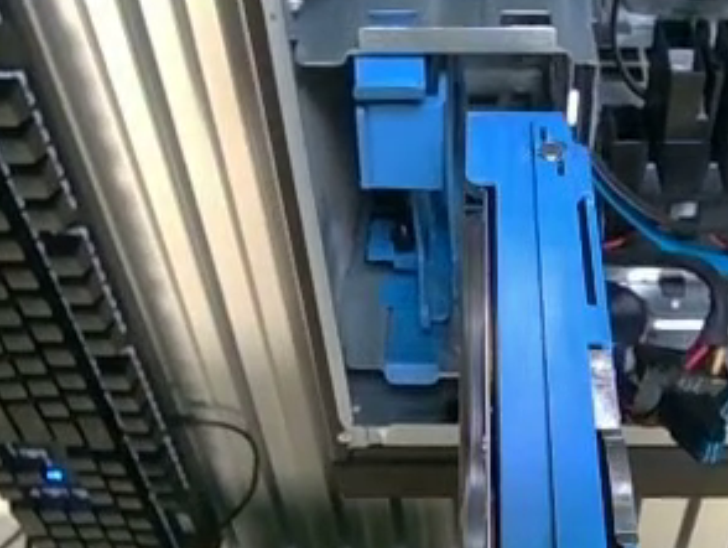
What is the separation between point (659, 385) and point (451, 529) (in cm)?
45.3

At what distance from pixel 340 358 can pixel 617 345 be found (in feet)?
0.31

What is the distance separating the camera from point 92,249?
0.47m

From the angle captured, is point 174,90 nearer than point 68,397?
Yes

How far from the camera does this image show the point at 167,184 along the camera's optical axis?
0.47m

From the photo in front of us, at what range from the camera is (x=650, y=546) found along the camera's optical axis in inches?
27.05

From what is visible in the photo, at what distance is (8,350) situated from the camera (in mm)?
524

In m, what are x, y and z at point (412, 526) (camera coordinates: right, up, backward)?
(0.034, -0.177, -0.678)

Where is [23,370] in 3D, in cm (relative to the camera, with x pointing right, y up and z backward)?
(-17.8, -5.1, -53.0)

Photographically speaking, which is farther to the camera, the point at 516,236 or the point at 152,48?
the point at 152,48

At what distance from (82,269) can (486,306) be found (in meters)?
0.33

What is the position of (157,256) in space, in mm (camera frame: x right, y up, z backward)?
(-103, 9, -505)

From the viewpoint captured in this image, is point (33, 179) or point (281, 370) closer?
point (33, 179)

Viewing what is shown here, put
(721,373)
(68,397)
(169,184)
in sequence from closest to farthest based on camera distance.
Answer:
1. (721,373)
2. (169,184)
3. (68,397)

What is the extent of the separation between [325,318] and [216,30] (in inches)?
7.29

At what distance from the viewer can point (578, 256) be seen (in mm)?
178

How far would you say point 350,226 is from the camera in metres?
0.32

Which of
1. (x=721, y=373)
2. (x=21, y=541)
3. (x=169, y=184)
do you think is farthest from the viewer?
(x=21, y=541)

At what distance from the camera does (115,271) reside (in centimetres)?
49.3

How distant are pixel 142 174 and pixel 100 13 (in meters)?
0.08

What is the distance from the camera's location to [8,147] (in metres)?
0.42

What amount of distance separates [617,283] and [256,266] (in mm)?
224

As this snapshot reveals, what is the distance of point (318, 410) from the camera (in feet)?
1.91
